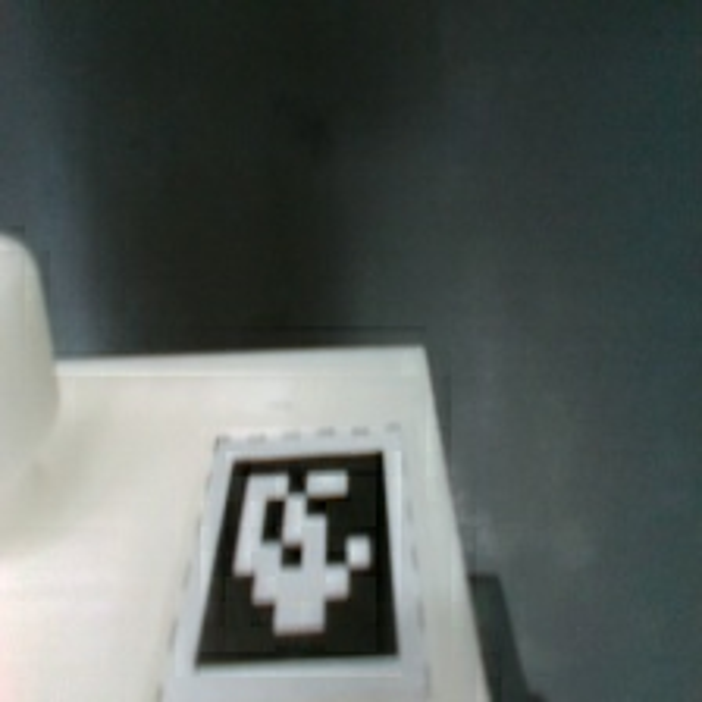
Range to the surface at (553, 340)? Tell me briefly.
Around 13.6 cm.
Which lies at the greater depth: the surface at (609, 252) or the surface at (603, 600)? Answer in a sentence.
The more distant is the surface at (603, 600).
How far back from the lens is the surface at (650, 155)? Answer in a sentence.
The depth is 12.6 cm.
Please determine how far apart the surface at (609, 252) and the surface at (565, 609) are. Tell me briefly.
About 6.6 cm, straight-line.
